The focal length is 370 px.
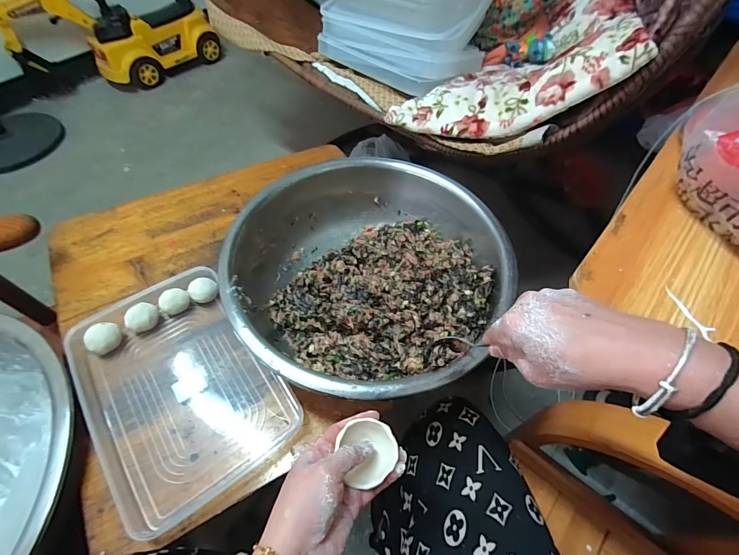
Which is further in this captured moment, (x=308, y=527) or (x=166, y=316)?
(x=166, y=316)

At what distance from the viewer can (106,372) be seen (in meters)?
0.508

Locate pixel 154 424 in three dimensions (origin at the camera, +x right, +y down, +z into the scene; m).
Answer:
(-0.279, 0.191, 0.475)

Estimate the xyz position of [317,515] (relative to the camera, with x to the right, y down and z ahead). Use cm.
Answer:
(-4.0, 18.1, 27.9)

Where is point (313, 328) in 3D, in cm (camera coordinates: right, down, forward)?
(-7.5, 6.8, 48.5)

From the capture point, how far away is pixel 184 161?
1.506m

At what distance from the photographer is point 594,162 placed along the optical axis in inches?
52.63

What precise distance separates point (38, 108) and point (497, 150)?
74.84 inches

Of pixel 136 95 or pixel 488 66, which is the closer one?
pixel 488 66

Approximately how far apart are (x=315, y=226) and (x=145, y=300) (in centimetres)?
28.3

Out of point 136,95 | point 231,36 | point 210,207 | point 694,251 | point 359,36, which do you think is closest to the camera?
point 694,251

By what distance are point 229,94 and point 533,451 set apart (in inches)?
72.92

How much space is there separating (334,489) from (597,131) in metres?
1.458

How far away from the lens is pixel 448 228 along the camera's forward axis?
631mm

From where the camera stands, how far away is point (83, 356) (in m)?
0.506

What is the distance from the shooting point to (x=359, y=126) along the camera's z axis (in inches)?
63.22

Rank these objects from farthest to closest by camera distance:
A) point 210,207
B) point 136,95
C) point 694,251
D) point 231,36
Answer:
point 136,95, point 231,36, point 210,207, point 694,251

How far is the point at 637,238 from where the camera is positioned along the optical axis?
0.443 meters

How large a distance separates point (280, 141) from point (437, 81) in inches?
39.39

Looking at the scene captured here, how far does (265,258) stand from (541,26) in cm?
94.7

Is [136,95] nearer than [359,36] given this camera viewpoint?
No

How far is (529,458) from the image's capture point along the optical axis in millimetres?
581

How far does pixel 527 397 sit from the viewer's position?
988 mm
